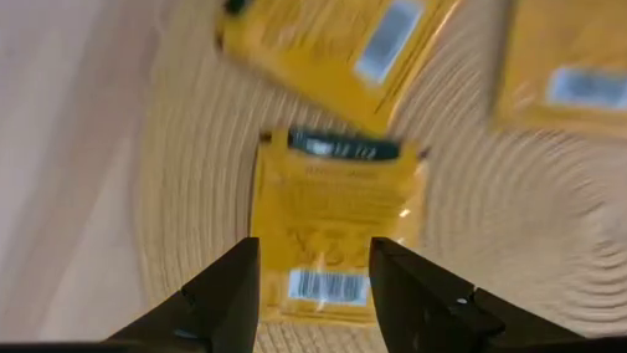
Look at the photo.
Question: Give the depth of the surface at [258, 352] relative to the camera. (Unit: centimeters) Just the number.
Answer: 16.0

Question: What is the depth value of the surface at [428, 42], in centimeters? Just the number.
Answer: 15.4

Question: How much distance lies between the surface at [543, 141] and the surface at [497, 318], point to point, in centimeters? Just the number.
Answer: 11.8

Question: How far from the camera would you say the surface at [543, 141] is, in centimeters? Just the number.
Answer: 16.2

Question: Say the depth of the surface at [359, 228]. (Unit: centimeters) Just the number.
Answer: 15.4

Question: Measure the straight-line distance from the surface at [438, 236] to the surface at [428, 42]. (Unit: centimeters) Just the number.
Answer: 7.4

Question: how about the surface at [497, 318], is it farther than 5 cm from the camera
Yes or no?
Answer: Yes.

